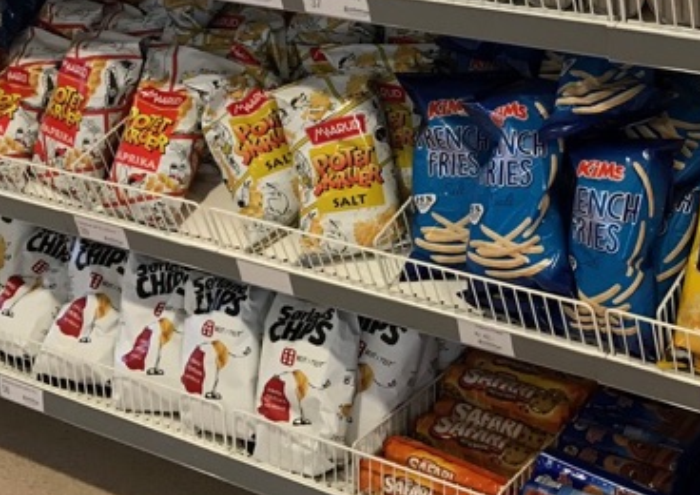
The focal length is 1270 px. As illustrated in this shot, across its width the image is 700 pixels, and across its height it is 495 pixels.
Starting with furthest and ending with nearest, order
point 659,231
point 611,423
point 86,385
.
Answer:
point 86,385
point 611,423
point 659,231

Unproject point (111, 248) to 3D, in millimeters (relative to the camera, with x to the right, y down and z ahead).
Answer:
(-497, -1, 2755)

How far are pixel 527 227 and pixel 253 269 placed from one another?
538mm

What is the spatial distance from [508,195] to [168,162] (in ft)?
2.55

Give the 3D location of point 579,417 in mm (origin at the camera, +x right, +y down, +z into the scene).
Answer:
(402, 298, 2227)

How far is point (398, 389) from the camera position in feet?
7.77

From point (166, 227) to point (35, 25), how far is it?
2.19 ft

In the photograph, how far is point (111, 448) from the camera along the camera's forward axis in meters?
3.00

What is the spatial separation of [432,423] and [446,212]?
1.51 feet

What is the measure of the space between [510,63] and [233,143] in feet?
1.75

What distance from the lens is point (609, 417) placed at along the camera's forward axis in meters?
2.20

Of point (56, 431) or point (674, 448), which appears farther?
point (56, 431)

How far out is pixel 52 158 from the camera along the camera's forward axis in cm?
259

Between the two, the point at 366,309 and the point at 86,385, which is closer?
the point at 366,309

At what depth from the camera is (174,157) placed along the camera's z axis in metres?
2.43

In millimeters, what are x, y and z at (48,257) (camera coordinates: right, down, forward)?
(-662, 19, 2919)

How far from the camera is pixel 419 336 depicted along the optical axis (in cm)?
237

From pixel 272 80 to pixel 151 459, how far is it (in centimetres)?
98

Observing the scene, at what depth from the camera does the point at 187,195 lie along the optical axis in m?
2.49

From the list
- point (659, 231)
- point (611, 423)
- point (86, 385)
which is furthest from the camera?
point (86, 385)

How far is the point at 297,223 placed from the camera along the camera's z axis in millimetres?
2333

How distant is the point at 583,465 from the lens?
2.09 m

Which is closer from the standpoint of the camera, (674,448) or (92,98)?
(674,448)
